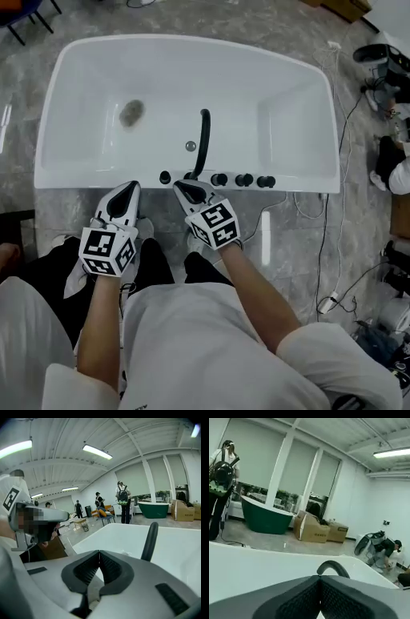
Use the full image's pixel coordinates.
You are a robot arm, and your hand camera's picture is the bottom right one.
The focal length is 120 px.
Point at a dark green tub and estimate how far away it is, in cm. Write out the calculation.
Location: (267, 513)
Opposite edges: (241, 510), (288, 527)
Apparent size = sqrt((288 - 241)^2 + (527 - 510)^2) = 50 px
Real size ≈ 106.3 cm
Depth = focal length * real size / apparent size = 120 * 106.3 / 50 = 255.1 cm
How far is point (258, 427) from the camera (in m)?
2.41
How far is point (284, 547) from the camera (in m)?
2.17
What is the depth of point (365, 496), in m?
4.21
